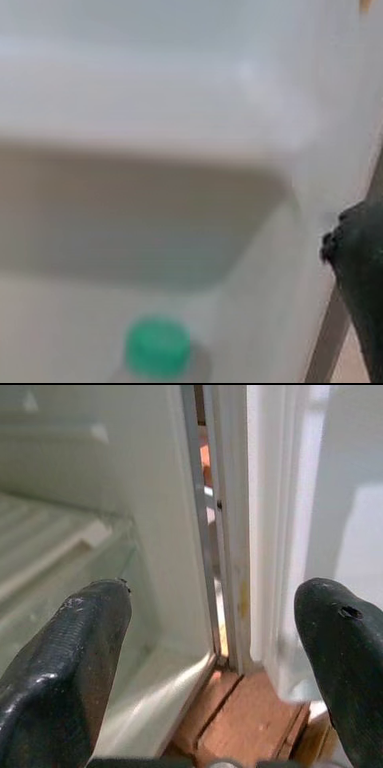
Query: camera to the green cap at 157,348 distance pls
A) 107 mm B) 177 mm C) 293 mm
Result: C
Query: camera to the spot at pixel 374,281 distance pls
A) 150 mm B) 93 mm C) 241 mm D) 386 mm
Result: B
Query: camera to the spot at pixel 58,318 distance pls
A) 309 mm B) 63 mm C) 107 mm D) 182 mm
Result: A
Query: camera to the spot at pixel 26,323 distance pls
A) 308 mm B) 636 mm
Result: A
